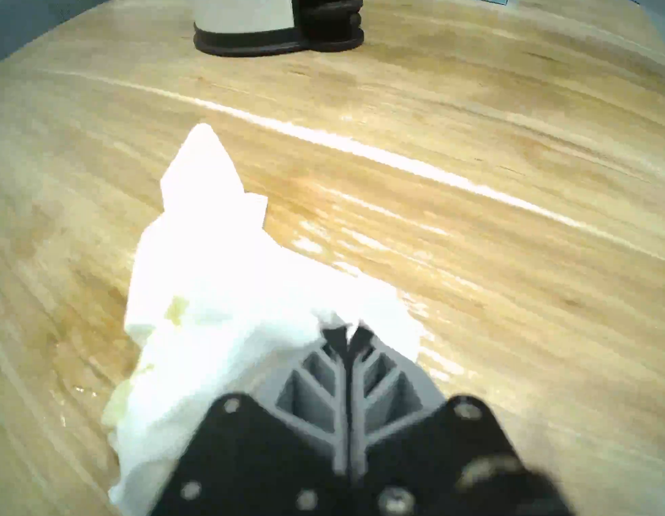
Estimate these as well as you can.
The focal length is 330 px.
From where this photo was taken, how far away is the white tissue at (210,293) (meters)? 0.140 m
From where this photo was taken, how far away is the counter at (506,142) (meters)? 0.189 m
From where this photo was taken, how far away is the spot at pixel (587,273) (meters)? 0.130 m
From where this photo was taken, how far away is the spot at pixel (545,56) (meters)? 0.273 m
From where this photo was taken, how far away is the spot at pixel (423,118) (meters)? 0.209 m
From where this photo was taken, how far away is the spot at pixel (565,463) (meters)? 0.090 m
